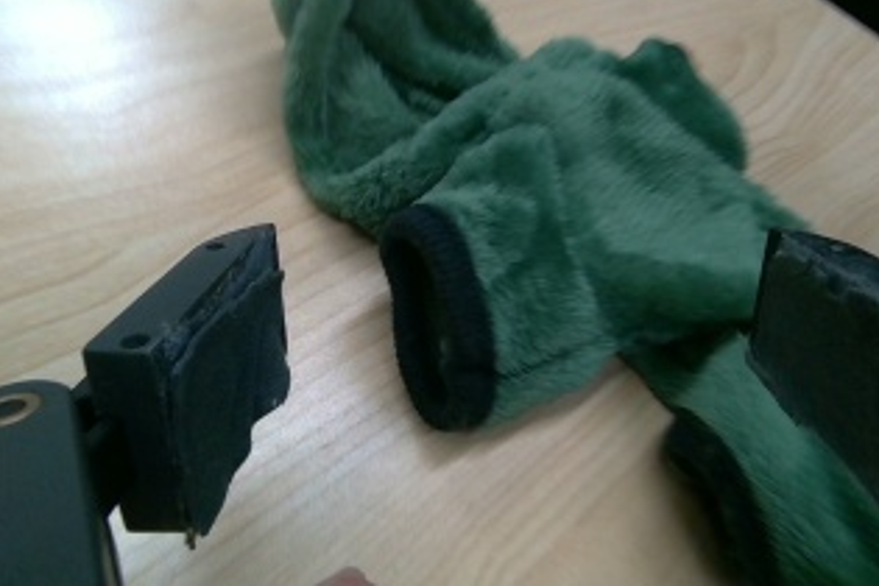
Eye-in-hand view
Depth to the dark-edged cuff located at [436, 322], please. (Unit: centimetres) 14.9 centimetres
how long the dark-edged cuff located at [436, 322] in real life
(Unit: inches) 2.1 inches
